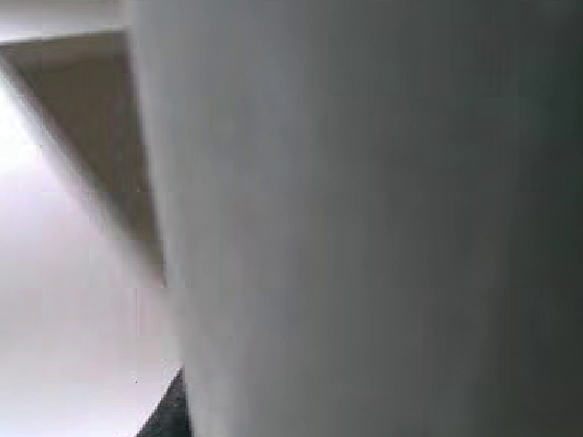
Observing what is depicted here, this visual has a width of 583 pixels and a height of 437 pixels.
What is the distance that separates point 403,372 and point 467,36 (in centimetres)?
2.5

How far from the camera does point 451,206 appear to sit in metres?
0.04

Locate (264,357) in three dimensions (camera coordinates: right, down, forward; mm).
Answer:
(-2, 11, 47)

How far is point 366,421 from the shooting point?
48 mm

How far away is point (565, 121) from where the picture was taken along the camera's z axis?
0.109 feet

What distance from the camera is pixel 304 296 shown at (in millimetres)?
42

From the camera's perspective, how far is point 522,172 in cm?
3.6

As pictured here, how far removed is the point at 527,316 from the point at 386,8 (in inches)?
0.86

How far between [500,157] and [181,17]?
2.4 cm

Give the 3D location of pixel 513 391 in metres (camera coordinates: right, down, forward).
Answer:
(0.016, 0.013, 0.043)

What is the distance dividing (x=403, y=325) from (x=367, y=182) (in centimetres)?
1.3

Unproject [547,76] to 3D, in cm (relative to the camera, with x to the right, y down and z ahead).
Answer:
(1.4, -0.8, 3.3)

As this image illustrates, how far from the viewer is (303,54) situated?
0.04m

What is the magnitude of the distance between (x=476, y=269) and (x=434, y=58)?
0.56 inches

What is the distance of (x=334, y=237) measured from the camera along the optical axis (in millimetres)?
39

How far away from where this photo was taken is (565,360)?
4.0cm

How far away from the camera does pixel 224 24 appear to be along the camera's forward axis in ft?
0.13
